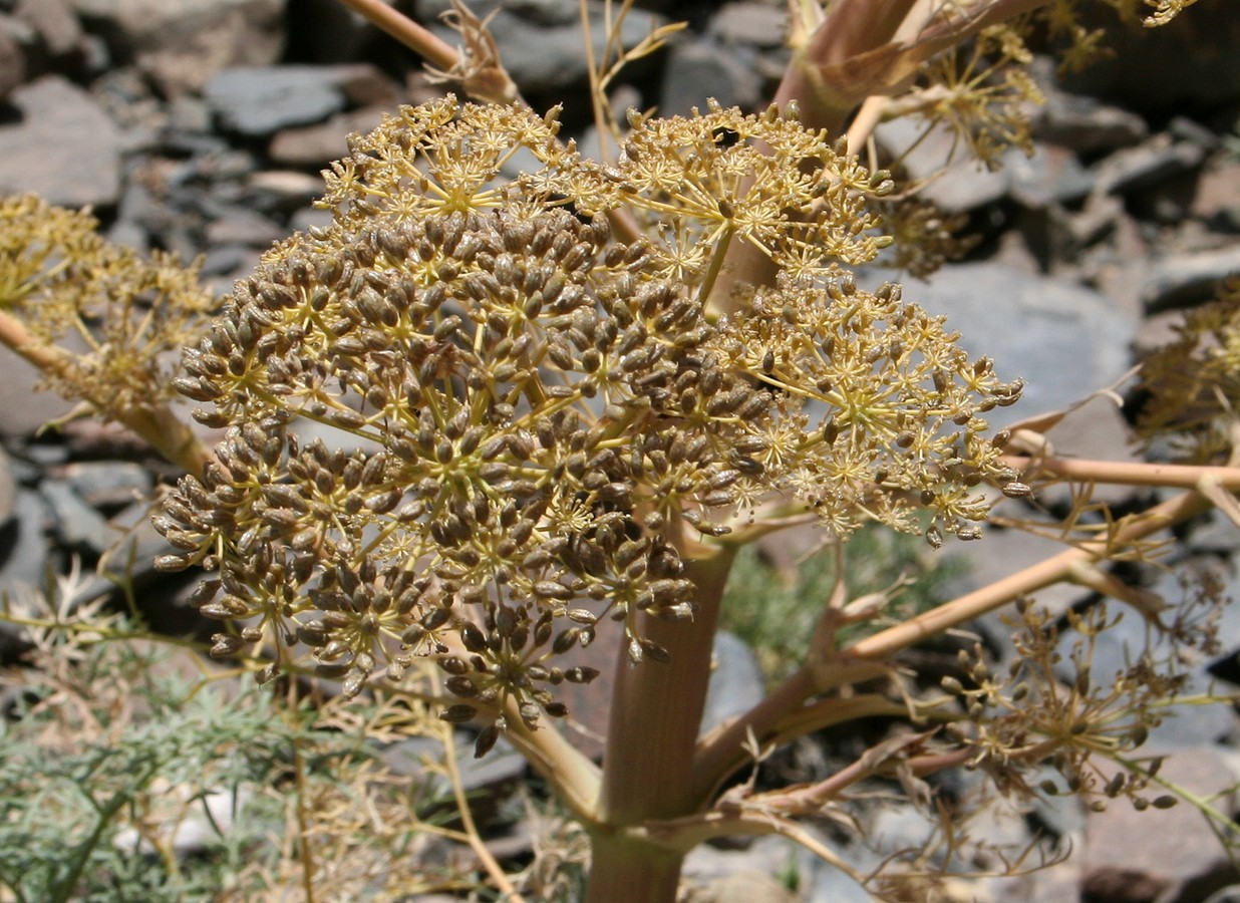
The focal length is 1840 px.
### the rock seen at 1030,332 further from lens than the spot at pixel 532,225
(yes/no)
Yes

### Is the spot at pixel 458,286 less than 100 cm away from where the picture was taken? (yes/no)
Yes

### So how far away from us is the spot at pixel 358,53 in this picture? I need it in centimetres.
168.0

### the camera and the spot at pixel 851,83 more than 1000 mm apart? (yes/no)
No

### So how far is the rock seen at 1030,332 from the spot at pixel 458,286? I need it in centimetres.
91.7

